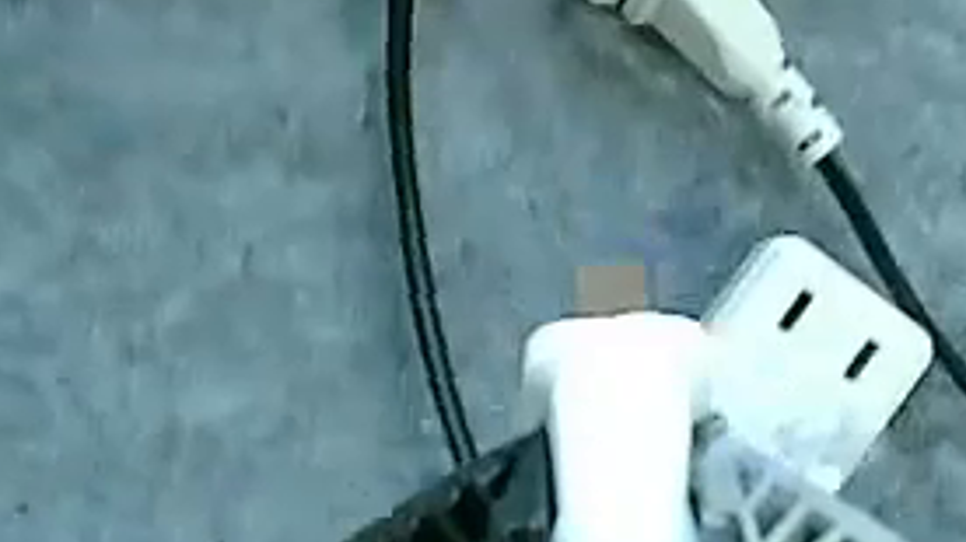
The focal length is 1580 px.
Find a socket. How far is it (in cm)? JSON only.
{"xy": [820, 354], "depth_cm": 22.3}
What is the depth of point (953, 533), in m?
0.244
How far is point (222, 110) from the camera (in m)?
0.236
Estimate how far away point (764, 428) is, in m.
0.221
